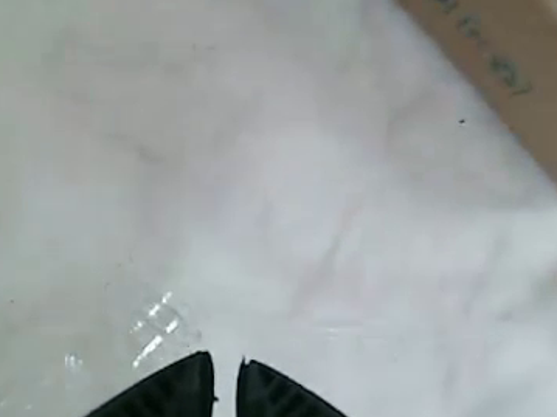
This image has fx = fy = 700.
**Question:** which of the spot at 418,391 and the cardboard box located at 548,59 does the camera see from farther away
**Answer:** That's the spot at 418,391.

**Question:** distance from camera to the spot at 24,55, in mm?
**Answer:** Roughly 169 mm.

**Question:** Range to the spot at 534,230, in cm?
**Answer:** 17.8 cm, roughly.

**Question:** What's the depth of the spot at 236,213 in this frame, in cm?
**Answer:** Looks like 17.4 cm.

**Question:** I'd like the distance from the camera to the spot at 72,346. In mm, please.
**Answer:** Roughly 173 mm.

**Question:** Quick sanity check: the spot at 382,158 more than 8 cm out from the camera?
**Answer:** yes

